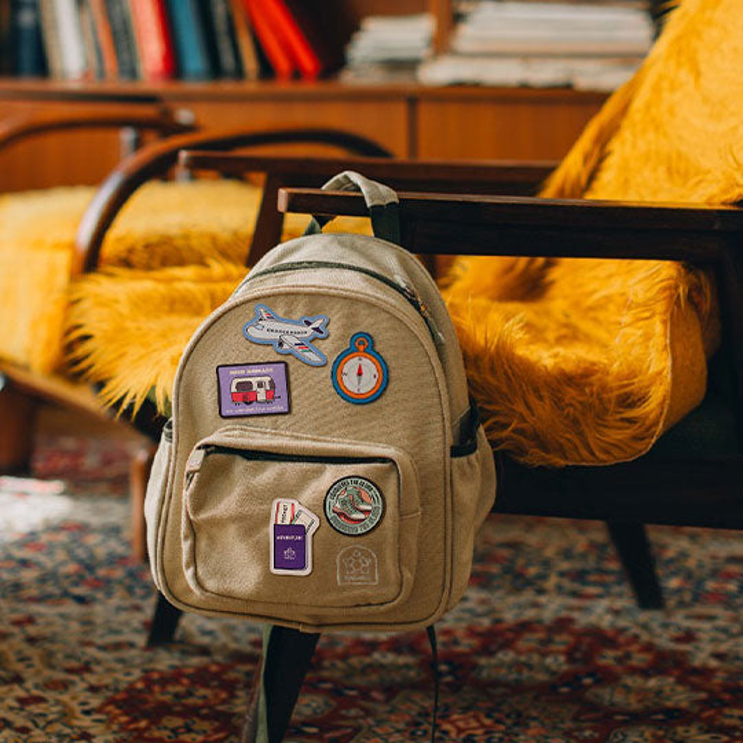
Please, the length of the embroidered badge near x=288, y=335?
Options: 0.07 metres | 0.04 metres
0.07 metres
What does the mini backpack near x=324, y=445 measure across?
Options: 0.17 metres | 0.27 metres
0.27 metres
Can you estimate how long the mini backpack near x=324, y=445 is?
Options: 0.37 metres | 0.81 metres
0.37 metres
